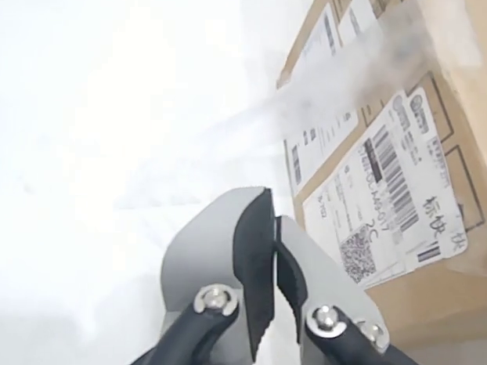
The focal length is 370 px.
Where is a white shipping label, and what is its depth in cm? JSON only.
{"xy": [386, 215], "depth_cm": 18.6}
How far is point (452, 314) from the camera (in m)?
0.150
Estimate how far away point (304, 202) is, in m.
0.272
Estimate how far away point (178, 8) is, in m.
0.339
